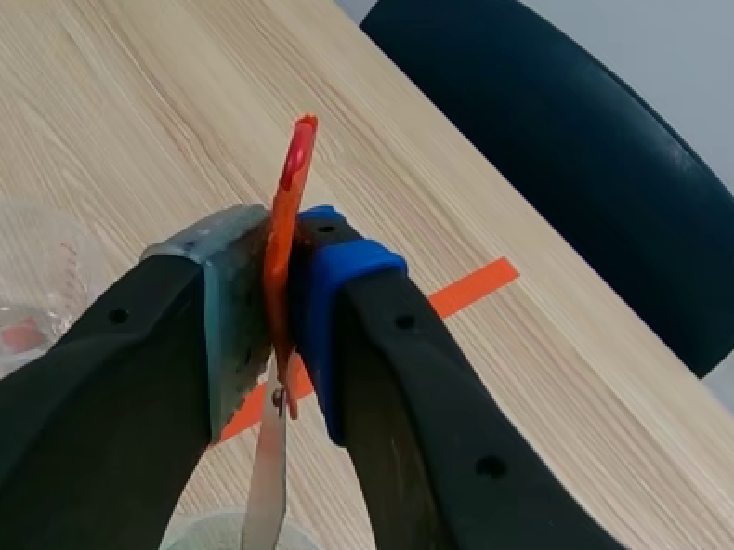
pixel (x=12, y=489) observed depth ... 6.3 cm
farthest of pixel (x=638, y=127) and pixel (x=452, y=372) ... pixel (x=638, y=127)
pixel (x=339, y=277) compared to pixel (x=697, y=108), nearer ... pixel (x=339, y=277)
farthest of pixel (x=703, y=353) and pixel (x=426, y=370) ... pixel (x=703, y=353)
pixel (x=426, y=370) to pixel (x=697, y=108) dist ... 124.7 cm
